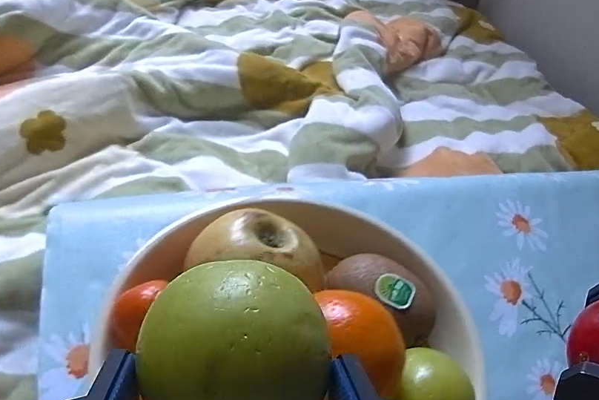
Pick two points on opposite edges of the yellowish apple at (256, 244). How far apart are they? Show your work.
Actual size ≈ 6.0 cm
Endpoints: (198, 235), (322, 256)
Size in pixels = √((322 − 198)² + (256 − 235)²) = 126 px
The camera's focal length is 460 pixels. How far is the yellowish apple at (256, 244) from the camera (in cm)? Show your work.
Distance = focal length × actual size / size in pixels = 460 × 6.0 / 126 = 21.9 cm
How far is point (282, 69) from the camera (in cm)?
66.8
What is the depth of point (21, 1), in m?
0.620
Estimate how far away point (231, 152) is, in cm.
60.3
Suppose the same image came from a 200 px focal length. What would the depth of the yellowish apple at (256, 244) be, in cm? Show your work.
Distance = focal length × actual size / size in pixels = 200 × 6.0 / 126 = 9.5 cm
